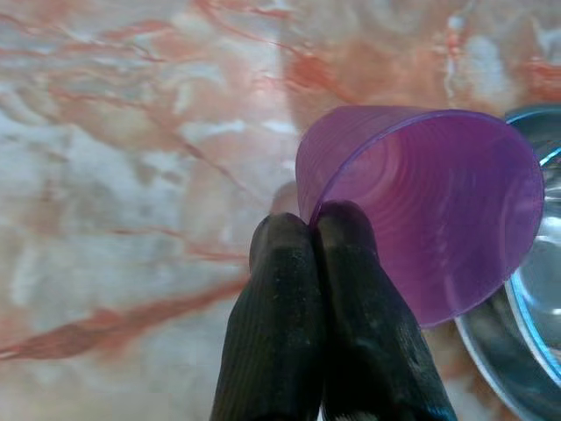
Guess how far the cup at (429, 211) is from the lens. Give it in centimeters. About 15.2 cm from the camera.
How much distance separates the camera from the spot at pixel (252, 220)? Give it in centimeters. Looks like 20.3 cm.
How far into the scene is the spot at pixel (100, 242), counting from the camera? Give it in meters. Approximately 0.189 m.
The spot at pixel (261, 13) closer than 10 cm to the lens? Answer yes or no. no
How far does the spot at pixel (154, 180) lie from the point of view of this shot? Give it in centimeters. It's about 20.1 cm away.
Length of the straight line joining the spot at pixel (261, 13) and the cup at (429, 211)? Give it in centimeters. That's roughly 17.9 cm.
